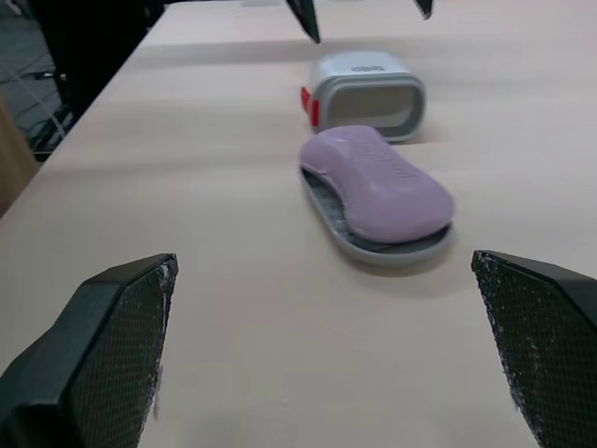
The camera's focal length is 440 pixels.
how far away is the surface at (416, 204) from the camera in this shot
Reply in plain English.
The depth is 7.4 inches.
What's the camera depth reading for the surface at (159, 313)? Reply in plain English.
The camera is 3.5 inches from the surface at (159, 313).
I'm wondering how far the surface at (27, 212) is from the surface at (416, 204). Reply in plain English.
7.9 inches or so.
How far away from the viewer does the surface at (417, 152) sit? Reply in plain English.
Depth: 10.8 inches.
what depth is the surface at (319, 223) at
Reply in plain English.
The surface at (319, 223) sits about 8.7 inches away.
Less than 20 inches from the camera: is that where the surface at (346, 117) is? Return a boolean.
True
